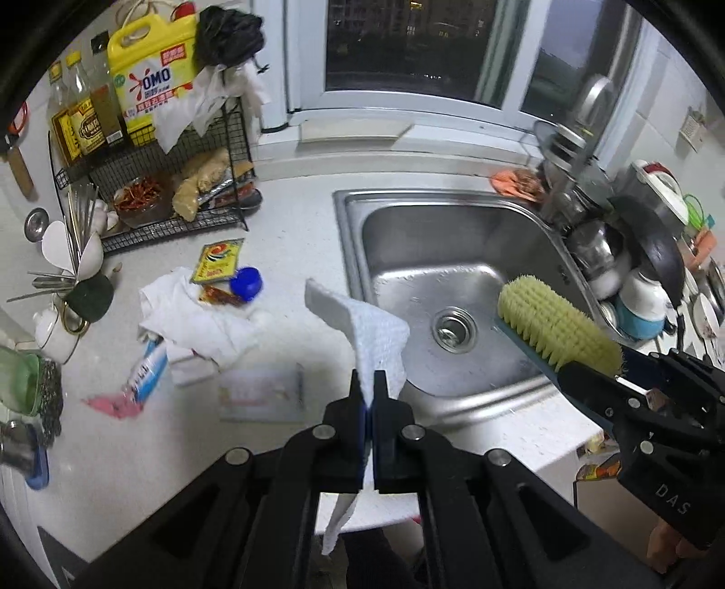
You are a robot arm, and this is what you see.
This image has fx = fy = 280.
what's the real distance the blue cap at (247, 282) to the surface at (452, 475)
Answer: ~315 mm
Need to know the nearer one: the pale speckled countertop at (290, 217) or the red wrapper at (216, 295).
Answer: The red wrapper
Is the surface at (246, 379) or is the steel sink at (458, 267) the farther one from the camera?
Answer: The steel sink at (458, 267)
What's the range from the camera to the yellow sachet at (217, 260)?
Answer: ~339 mm
Need to know if the surface at (297, 441) is further from the camera than the blue cap at (247, 282). Write 1 for yes and 0 for no.
Answer: 0
distance from camera to the surface at (313, 235)?
Answer: ~393 mm
